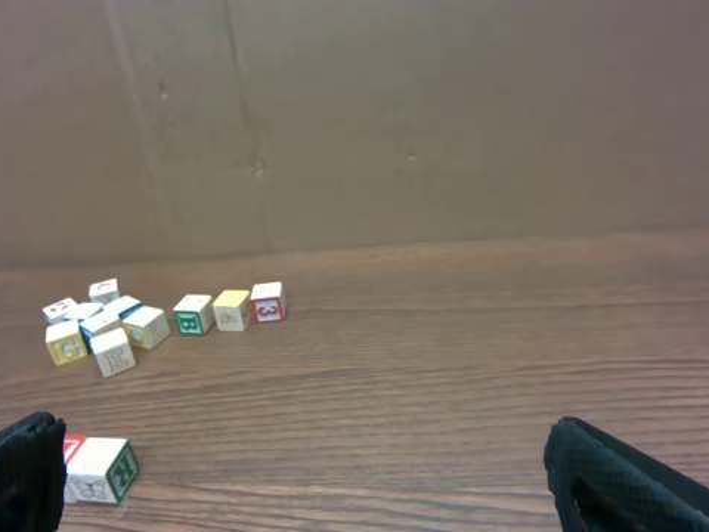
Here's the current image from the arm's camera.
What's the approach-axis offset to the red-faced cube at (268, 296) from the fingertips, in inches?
Roughly 13.9in.

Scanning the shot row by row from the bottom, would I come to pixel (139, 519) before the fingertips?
Yes.

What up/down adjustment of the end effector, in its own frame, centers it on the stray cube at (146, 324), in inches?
The up/down move of the end effector in its own frame that lines it up with the stray cube at (146, 324) is 6.9in down.

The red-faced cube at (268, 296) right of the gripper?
no

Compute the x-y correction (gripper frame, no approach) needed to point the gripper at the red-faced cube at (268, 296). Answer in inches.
Move the gripper 2.1in to the left and 6.2in down.

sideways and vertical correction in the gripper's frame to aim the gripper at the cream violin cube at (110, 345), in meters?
Shift 0.192m to the left and 0.178m down.

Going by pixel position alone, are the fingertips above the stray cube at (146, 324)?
No.

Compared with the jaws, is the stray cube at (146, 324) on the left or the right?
left

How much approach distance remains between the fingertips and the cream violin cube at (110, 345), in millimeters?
Looks like 294mm.

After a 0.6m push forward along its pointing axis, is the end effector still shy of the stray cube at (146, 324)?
no

